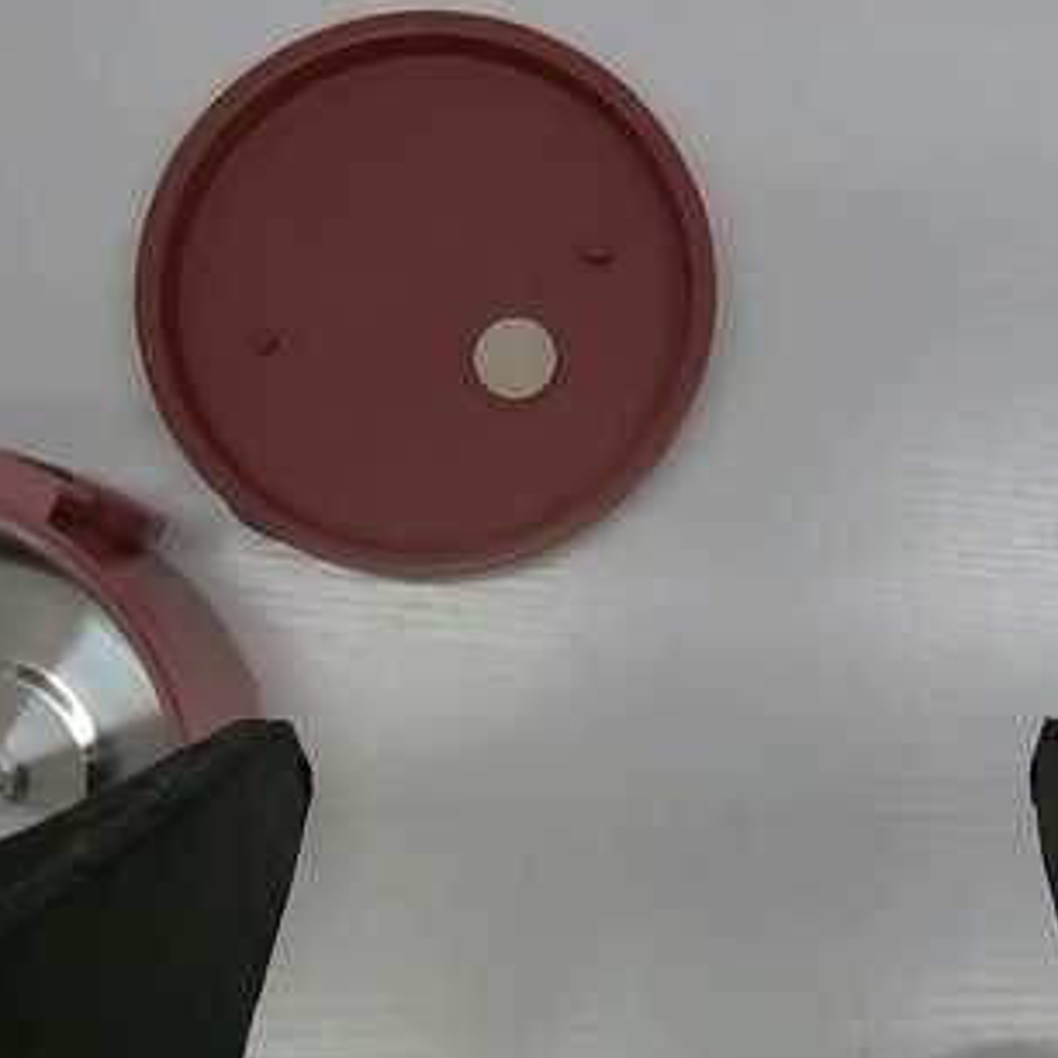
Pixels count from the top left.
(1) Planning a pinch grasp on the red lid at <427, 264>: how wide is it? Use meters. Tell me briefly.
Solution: I'd estimate 0.143 meters.
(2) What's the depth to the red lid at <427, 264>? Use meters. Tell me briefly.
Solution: Somewhere near 0.348 meters.
